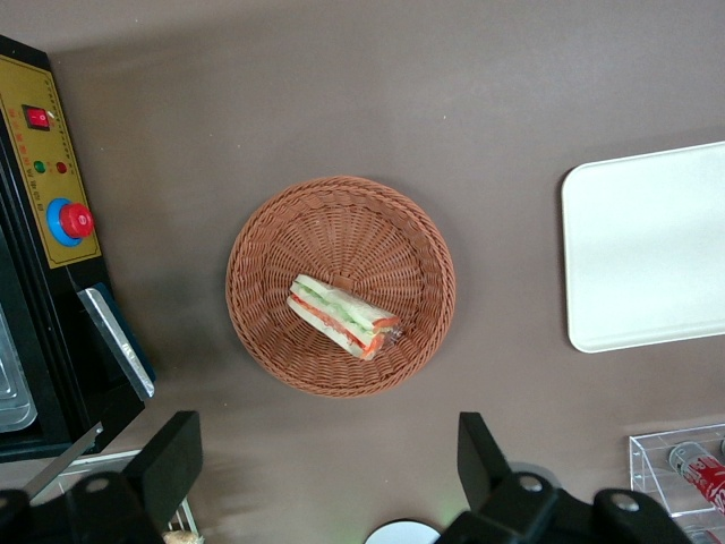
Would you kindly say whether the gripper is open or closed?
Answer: The gripper is open.
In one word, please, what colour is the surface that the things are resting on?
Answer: Grey
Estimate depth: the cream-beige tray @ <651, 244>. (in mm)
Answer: about 589 millimeters
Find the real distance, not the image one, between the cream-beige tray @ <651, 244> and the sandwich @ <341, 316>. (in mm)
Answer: about 430 millimeters
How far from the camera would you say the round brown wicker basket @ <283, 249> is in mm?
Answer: about 587 millimeters
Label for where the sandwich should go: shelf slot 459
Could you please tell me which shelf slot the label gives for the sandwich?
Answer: Shelf slot 459
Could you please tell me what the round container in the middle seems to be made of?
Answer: Woven wicker
